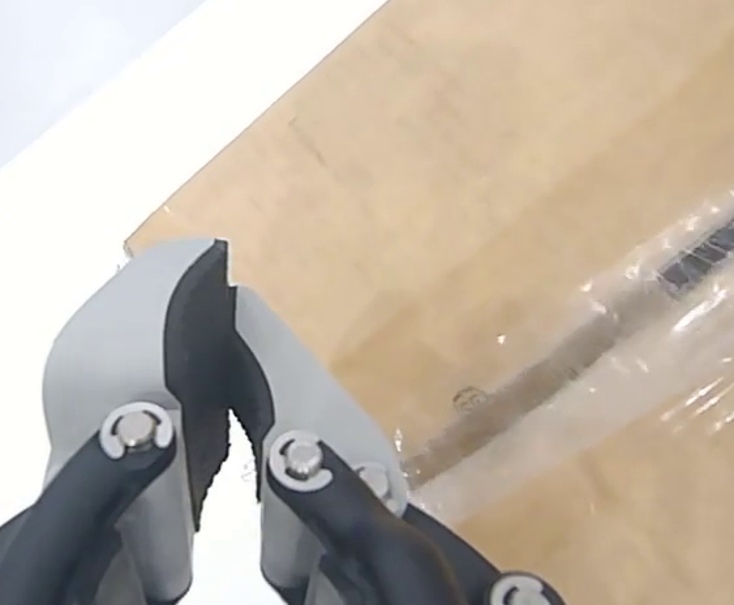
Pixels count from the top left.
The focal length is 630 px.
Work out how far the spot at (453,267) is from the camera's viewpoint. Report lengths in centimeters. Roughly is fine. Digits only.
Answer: 20
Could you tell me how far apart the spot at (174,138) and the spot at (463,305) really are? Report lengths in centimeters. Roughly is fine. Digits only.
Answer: 28
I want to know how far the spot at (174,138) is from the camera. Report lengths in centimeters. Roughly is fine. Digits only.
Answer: 40
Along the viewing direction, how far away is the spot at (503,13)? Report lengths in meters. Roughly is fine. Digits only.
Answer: 0.21
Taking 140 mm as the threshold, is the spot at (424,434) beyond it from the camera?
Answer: Yes.
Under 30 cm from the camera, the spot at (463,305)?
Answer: Yes.
